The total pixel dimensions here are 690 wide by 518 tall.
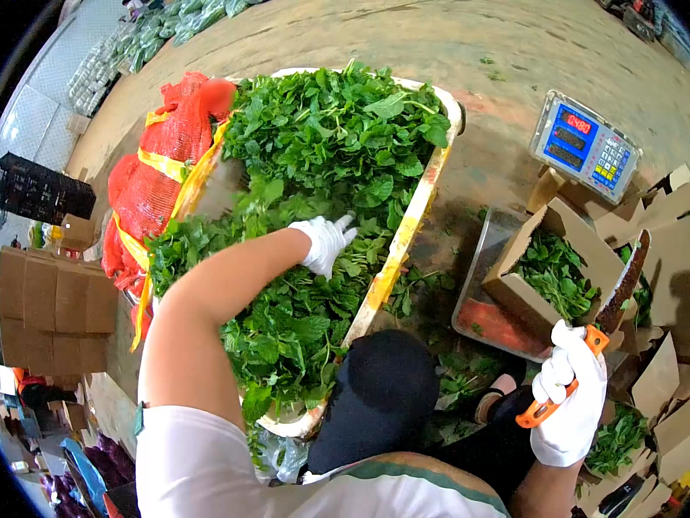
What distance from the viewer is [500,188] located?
2.144 ft

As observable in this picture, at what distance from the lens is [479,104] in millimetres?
719

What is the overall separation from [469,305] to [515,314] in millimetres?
116

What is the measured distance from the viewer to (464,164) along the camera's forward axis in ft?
2.25

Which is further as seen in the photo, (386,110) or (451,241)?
(451,241)

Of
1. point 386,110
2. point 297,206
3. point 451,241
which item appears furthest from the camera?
point 451,241

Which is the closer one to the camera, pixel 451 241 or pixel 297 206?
pixel 297 206

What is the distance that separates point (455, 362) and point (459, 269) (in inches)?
9.74

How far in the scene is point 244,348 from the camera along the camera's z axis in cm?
32.1

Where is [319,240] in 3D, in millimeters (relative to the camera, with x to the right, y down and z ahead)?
(-39, -27, 398)

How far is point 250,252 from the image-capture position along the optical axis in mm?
314

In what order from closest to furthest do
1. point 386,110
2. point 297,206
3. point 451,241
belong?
point 386,110 → point 297,206 → point 451,241

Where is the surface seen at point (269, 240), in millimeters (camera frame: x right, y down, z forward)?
(-99, -24, 338)

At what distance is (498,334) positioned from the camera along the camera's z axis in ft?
1.69

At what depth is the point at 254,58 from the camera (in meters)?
1.07

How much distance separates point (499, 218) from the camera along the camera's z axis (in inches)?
22.11

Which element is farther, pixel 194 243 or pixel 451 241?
pixel 451 241

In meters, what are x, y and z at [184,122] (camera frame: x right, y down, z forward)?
(-0.395, -0.333, 0.496)

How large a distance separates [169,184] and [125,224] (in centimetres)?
18.3

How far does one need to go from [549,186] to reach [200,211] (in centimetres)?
83.6

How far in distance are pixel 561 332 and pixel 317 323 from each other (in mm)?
290

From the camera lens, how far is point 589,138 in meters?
0.28

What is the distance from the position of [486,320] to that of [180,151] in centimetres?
82.6
